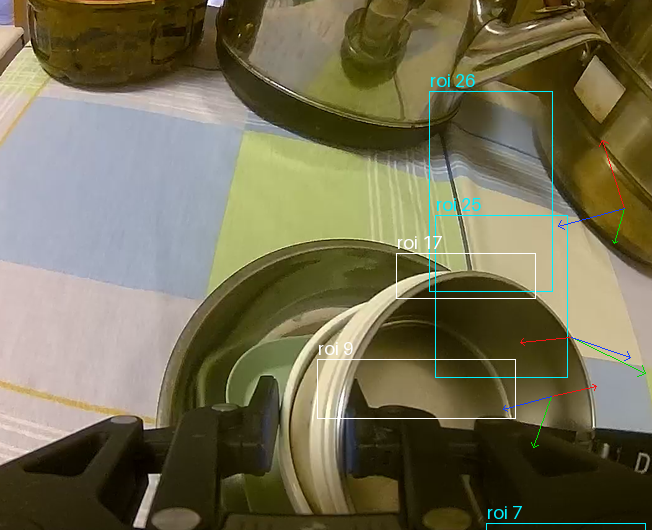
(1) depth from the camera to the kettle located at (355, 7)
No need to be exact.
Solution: ~274 millimeters
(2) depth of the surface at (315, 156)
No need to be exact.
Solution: ~338 millimeters
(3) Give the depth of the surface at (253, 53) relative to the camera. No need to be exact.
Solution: ~315 millimeters
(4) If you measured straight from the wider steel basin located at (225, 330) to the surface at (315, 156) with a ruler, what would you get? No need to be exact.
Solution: ~172 millimeters
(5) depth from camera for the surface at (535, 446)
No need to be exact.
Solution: ~81 millimeters
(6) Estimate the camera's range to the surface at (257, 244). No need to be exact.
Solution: ~280 millimeters
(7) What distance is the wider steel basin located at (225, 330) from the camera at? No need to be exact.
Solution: ~214 millimeters
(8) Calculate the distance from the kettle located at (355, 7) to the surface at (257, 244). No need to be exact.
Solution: ~172 millimeters
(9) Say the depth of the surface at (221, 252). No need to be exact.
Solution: ~269 millimeters
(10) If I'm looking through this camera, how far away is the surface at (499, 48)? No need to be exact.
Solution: ~271 millimeters
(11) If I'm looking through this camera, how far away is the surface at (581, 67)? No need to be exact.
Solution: ~344 millimeters
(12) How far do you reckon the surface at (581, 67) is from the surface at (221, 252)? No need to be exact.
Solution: ~347 millimeters
